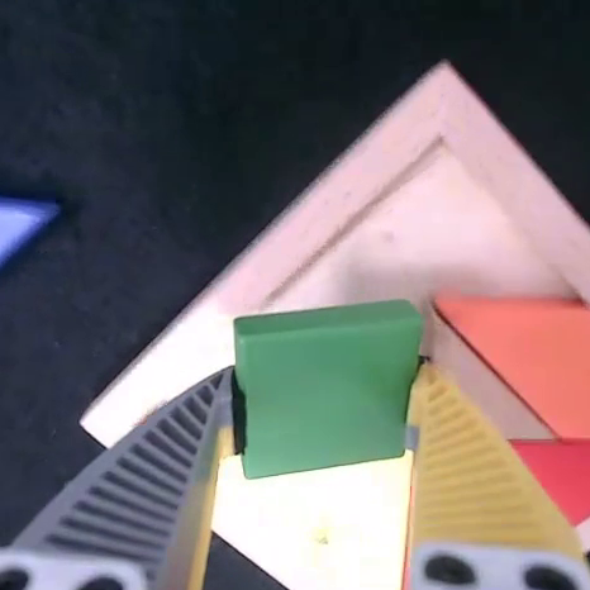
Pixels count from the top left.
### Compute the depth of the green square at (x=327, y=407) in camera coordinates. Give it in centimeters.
12.0 centimeters

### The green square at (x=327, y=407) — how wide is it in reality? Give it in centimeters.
3.7 centimeters

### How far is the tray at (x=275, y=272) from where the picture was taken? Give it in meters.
0.133 meters

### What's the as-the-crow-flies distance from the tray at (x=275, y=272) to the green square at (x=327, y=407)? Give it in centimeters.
3.3 centimeters

